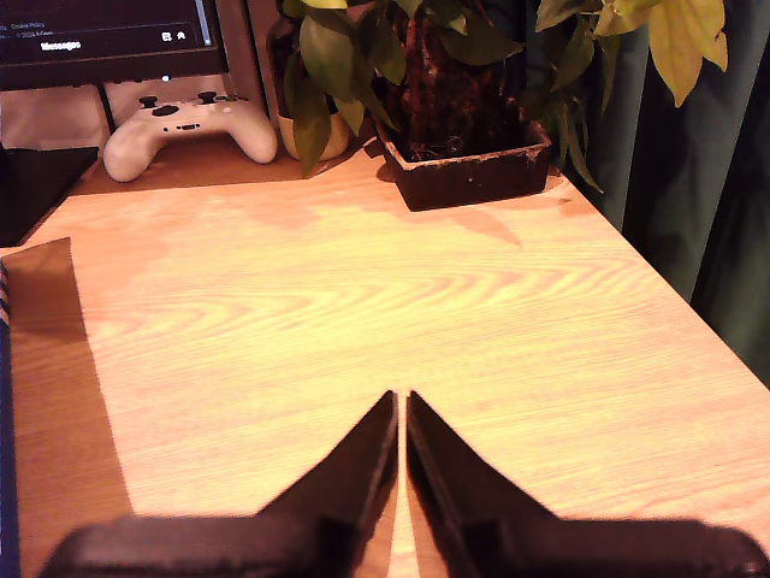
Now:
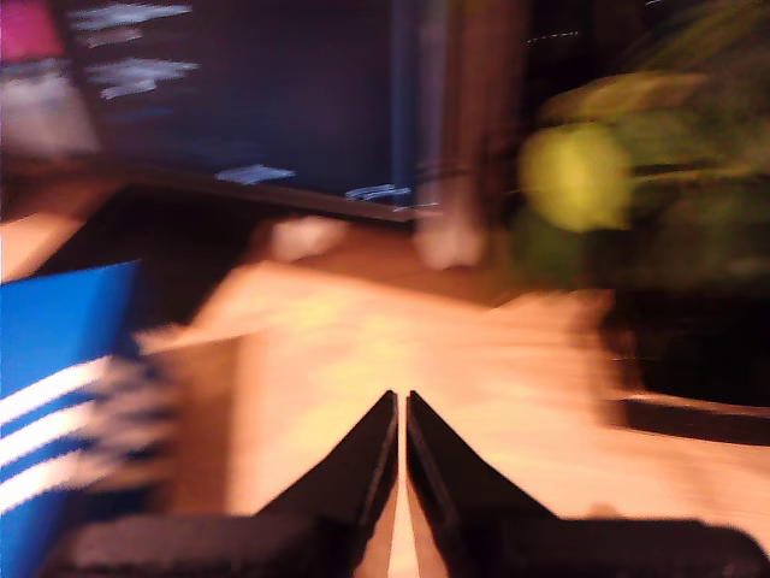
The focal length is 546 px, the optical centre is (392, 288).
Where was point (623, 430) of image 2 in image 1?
[416, 213]
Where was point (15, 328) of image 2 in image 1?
out of view
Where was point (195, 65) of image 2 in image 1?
out of view
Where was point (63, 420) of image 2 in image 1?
out of view
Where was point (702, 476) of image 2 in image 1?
[474, 220]
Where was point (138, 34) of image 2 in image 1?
out of view
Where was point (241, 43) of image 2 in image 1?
out of view
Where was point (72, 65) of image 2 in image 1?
out of view
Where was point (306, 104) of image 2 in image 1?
out of view
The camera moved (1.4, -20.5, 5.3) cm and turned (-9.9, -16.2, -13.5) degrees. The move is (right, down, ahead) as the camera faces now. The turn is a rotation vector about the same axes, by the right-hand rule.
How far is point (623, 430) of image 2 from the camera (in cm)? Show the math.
In image 1: (416, 213)
Lens distortion: small
Corrected for the turn = (416, 213) rotated by (9.9, 16.2, 13.5) degrees = (611, 134)
Disparity in y = 134 - 430 = -296 px
Pixels from centre = 134 - 288 = -154 px
Depth = (focal length * move down - pixels from centre * move ahead) / disparity = (546 * (-20.5) - (-154) * 5.3) / (-296) = (-11193 - (-816.2)) / (-296) = -10376.8 / (-296) = 35.1 cm
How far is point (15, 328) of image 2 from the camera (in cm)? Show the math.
In image 1: out of view, so can't triangulate
Depth by eye: about 29.0 cm
